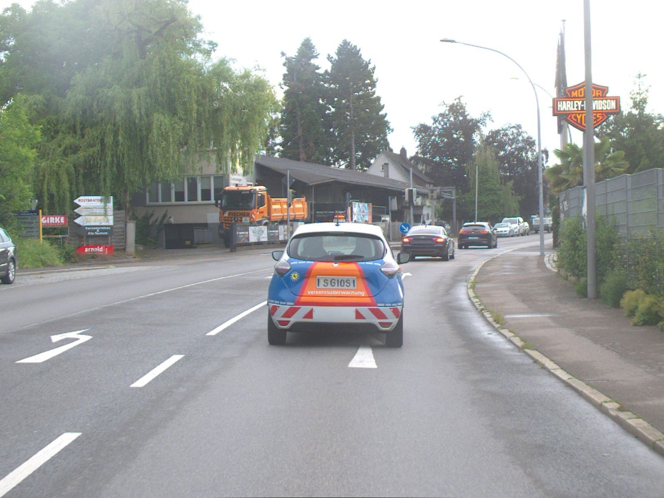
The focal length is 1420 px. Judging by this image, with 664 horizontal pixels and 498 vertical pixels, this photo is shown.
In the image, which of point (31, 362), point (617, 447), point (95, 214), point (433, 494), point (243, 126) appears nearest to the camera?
point (433, 494)

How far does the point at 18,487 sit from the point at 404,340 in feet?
30.3

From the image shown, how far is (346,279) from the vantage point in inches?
662

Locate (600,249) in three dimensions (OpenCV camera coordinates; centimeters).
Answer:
(498, 1, 2636)

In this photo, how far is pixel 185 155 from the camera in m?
68.6

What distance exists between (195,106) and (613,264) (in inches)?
1758

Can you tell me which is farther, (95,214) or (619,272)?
(95,214)

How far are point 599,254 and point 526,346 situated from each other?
9.48 metres

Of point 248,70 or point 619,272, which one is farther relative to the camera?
point 248,70

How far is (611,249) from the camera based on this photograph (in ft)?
82.9

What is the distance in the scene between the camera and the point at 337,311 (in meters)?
16.8

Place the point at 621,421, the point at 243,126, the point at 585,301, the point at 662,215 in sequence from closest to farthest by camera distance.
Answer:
the point at 621,421 < the point at 662,215 < the point at 585,301 < the point at 243,126

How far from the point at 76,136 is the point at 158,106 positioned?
14.4 ft

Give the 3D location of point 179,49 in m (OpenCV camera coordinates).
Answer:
(-7.48, -9.73, 69.77)

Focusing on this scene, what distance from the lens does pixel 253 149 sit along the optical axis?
249ft

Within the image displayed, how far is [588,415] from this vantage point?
37.2ft

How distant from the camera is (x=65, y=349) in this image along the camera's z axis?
1670 cm

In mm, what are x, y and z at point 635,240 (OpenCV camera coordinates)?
(5101, -152, 23944)

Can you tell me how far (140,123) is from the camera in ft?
224

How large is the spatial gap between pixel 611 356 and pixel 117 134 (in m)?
55.2

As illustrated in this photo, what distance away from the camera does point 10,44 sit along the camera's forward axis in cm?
7235

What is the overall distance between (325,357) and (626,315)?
6.51m

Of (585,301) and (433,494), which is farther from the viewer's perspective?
(585,301)
